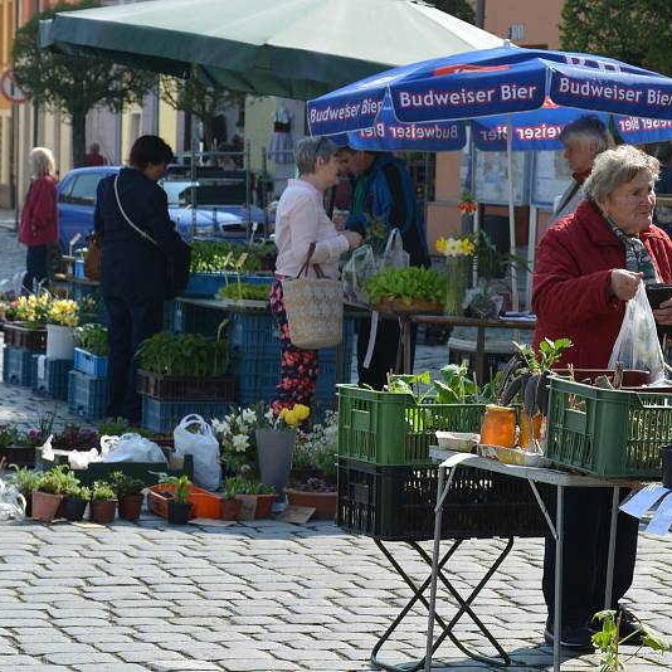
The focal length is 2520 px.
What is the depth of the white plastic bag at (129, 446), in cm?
1285.6
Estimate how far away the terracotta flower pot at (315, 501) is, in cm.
1252.3
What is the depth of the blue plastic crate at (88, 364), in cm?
1738.3
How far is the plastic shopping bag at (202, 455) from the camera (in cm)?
1301.7
